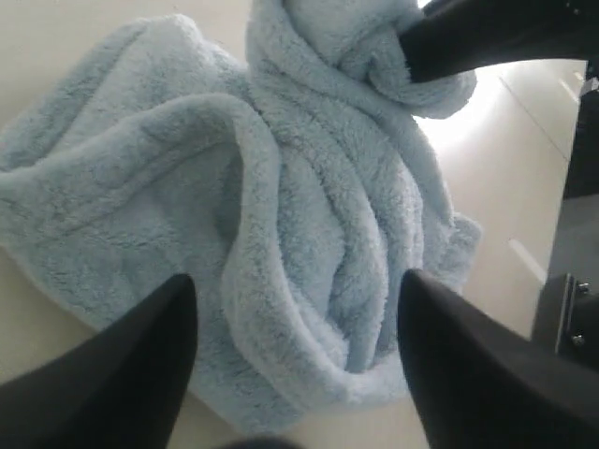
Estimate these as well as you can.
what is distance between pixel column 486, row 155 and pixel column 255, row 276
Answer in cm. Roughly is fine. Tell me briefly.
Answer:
It comes to 40 centimetres.
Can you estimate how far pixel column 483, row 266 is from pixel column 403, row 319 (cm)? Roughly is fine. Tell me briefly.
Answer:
Approximately 29 centimetres.
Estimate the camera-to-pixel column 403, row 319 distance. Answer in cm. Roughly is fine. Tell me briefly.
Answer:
It's about 12 centimetres away.
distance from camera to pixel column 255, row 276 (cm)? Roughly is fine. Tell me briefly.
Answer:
Looks like 16 centimetres.
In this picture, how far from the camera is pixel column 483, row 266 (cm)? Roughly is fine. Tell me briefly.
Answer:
It's 38 centimetres away.
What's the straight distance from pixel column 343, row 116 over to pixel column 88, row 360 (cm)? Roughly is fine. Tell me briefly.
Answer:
About 15 centimetres, straight-line.
